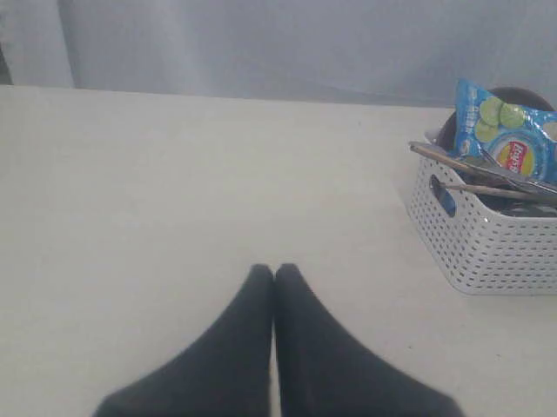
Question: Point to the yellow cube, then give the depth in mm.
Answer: not in this picture

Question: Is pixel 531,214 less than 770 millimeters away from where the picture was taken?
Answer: yes

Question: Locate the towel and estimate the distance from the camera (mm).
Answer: no towel in view

